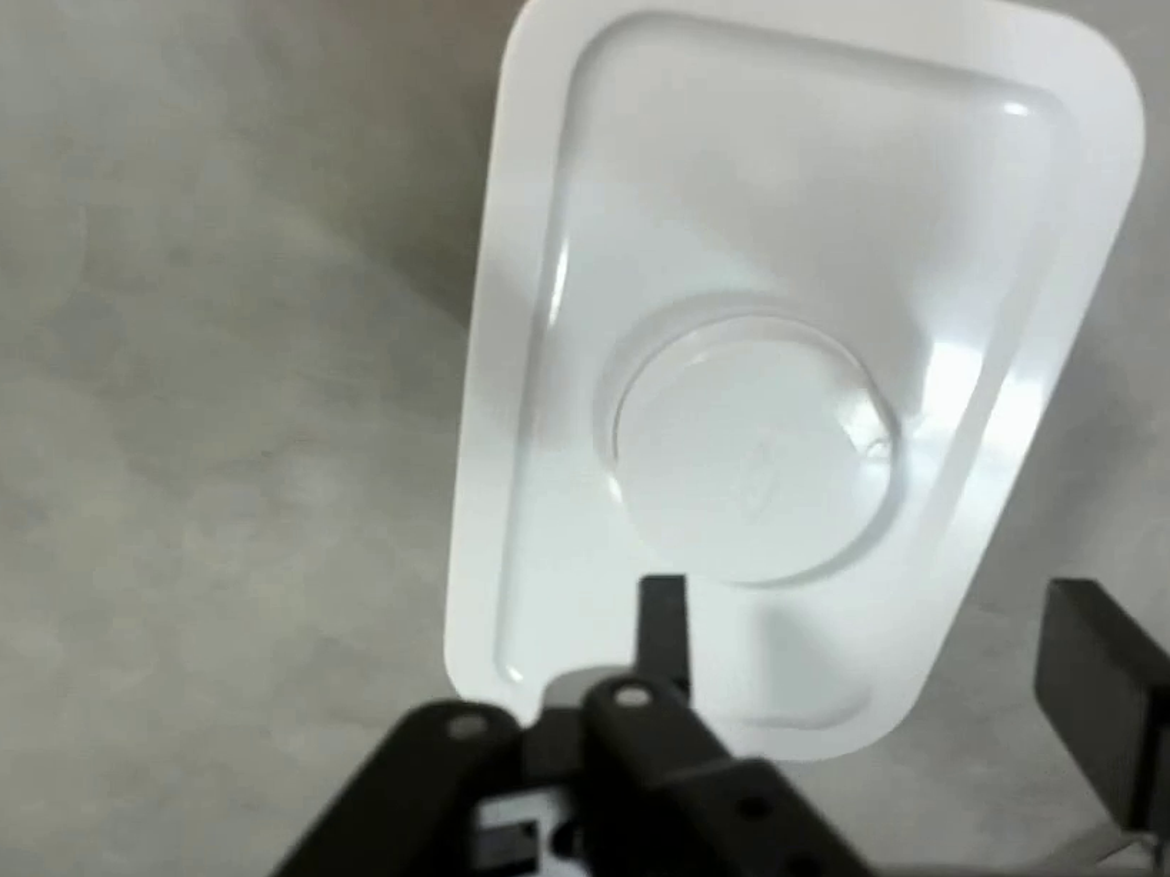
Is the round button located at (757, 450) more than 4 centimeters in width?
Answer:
yes
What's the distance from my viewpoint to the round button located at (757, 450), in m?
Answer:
Somewhere near 0.193 meters.
